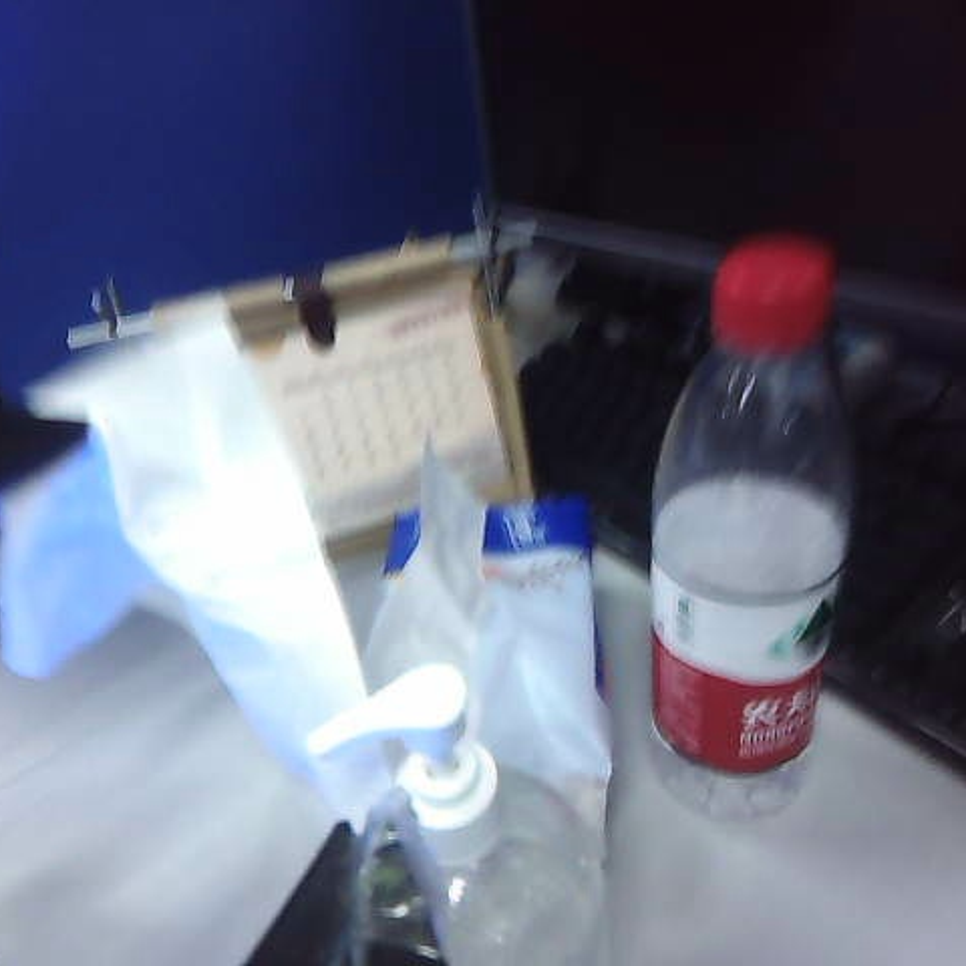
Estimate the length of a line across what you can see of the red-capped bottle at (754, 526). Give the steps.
Real size ≈ 6.1 cm
Edge pixels: (653, 526), (848, 526)
Apparent size = 848 − 653 = 195 px
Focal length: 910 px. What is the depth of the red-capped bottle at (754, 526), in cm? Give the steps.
Depth = focal length × real size / apparent size = 910 × 6.1 / 195 = 28.5 cm
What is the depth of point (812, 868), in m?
0.358
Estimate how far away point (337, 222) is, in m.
0.721
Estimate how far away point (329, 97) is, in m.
0.673
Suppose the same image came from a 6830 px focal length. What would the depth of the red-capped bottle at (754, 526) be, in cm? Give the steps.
Depth = focal length × real size / apparent size = 6830 × 6.1 / 195 = 213.7 cm
